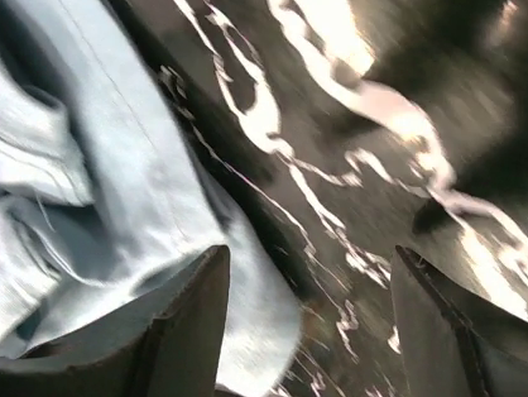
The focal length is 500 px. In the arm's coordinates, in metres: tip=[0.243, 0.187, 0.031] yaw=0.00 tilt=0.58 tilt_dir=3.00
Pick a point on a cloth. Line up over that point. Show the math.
Cloth: pixel (58, 194)
Spot straight below the gripper: (344, 213)
Error right in the picture ≈ -0.109 m
Error up in the picture ≈ -0.018 m (as if seen from straight overhead; perspective puts the point's pixel above the landing spot)
Picture right, in the arm's axes = (cos(yaw), sin(yaw)) = (cos(0.00), sin(0.00)) = (1.000, 0.000)
Picture up, in the arm's axes = (-sin(yaw), cos(yaw)) = (0.000, 1.000)
Move = error right × picture right + error up × picture up = -0.109 × (1.000, 0.000) + (-0.018) × (0.000, 1.000) = (-0.109, -0.018) m
New position = tip + move = (0.243, 0.187) + (-0.109, -0.018) = (0.134, 0.169) m
Distance to move = √((-0.109)² + (-0.018)²) = 0.110 m
Already lined up (within 0.02 m)? 0.110 ≥ 0.02, so no
